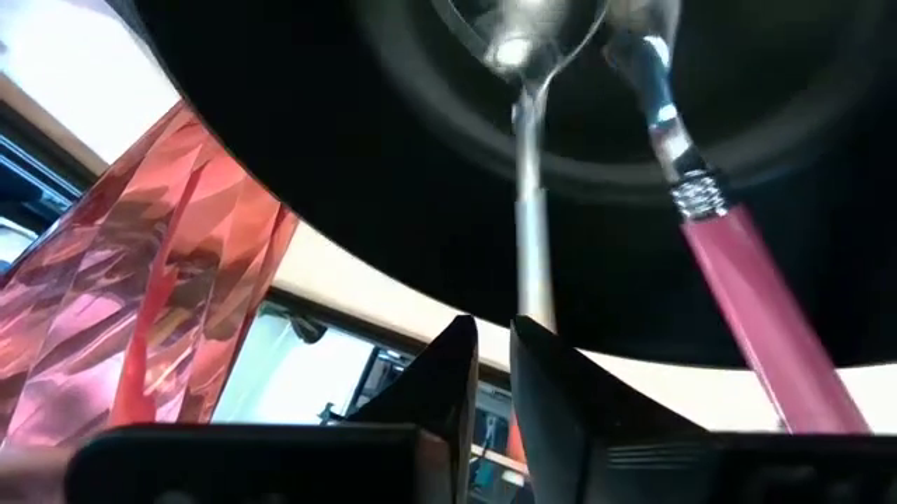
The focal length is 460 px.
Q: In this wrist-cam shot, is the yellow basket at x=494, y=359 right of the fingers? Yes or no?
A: I don't see the yellow basket anywhere in the frame.
